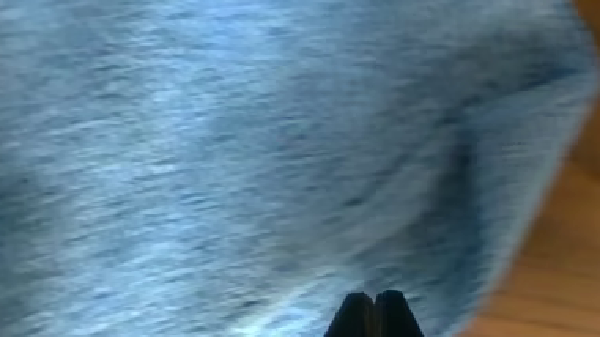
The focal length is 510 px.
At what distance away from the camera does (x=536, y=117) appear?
3.86 inches

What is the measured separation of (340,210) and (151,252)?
39 mm

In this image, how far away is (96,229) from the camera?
10.9 cm

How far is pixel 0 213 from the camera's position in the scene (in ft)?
0.358

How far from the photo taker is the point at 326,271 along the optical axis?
108mm

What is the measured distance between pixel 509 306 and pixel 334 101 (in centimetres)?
5.9

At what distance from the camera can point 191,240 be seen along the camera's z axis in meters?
0.109

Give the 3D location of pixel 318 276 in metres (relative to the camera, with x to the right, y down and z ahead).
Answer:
(0.004, 0.023, 0.109)

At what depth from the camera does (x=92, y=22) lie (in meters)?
0.101

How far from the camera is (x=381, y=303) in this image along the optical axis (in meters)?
0.086

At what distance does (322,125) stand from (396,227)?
0.087ft

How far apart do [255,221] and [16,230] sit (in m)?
0.047

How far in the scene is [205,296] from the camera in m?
0.111

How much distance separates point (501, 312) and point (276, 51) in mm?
74

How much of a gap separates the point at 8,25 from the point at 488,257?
105 mm

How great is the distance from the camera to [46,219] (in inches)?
4.29

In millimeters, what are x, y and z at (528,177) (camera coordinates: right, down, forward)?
(48, 2, 101)

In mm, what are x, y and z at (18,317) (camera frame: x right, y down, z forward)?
(-57, 30, 113)
